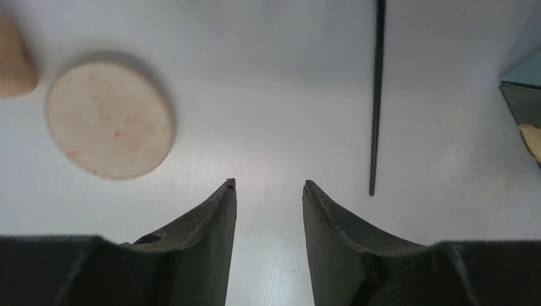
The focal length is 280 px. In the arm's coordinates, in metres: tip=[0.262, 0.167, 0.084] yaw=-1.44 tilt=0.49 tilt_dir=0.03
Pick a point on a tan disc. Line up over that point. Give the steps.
Tan disc: at (108, 111)
Spot straight below the gripper: (265, 135)
Offset right in the picture ≈ -0.112 m
Offset up in the picture ≈ 0.025 m
Picture right, in the arm's axes = (cos(yaw), sin(yaw)) = (cos(-1.44), sin(-1.44)) = (0.130, -0.991)
Picture up, in the arm's axes = (-sin(yaw), cos(yaw)) = (0.991, 0.130)
Move = offset right × picture right + offset up × picture up = -0.112 × (0.130, -0.991) + 0.025 × (0.991, 0.130) = (0.010, 0.114) m
Goal = tip + move = (0.262, 0.167) + (0.010, 0.114) = (0.272, 0.281) m
Length of the move = √(0.010² + 0.114²) = 0.114 m
Lined up before the move (within 0.02 m)? 0.114 ≥ 0.02, so no
